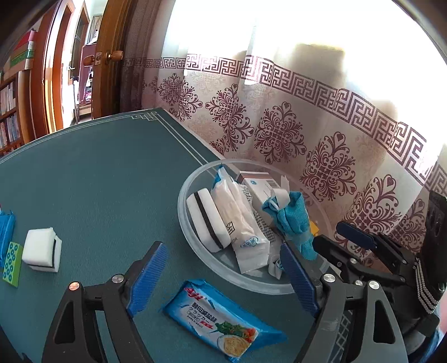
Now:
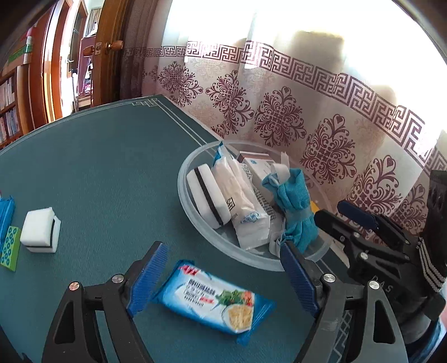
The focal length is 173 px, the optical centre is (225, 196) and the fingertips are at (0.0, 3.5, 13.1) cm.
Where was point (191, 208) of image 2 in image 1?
[190, 233]
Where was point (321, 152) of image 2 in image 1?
[321, 170]
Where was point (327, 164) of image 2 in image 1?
[327, 182]
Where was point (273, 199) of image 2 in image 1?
[272, 222]
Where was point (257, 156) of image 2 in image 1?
[257, 175]
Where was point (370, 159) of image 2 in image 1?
[370, 176]
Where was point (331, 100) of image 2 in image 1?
[332, 116]
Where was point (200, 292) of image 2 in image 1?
[202, 316]
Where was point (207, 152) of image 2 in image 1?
[207, 171]
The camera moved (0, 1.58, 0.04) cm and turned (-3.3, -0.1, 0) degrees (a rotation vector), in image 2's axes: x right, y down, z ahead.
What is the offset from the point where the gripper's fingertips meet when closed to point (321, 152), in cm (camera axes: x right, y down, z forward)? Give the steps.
Match in image 1: (321, 170)
Lens distortion: too large to triangulate
Depth ≈ 24.8 cm
Right of the camera ≈ 16.0 cm
Down from the camera ≈ -7.4 cm
Offset = (right, down, depth) − fingertips = (16.0, -7.4, 24.8) − (0.0, 3.5, 13.1) = (16.0, -10.9, 11.7) cm
Between the fingers? no
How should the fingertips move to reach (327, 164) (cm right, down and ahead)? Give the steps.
Match in image 1: (327, 182)
Lens distortion: too large to triangulate
Depth ≈ 25.7 cm
Right of the camera ≈ 17.7 cm
Down from the camera ≈ -5.6 cm
Offset = (right, down, depth) − fingertips = (17.7, -5.6, 25.7) − (0.0, 3.5, 13.1) = (17.7, -9.1, 12.6) cm
Between the fingers? no
